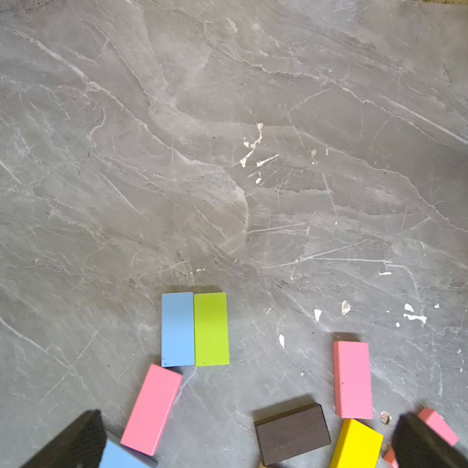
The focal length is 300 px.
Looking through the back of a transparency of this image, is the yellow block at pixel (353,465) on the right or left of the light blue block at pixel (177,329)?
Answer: left
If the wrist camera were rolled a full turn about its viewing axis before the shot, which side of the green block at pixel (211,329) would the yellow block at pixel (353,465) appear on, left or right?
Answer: right
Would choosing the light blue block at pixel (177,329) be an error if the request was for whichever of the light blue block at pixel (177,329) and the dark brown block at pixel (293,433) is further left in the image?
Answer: no
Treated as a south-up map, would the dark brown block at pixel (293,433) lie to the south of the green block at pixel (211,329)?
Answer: no
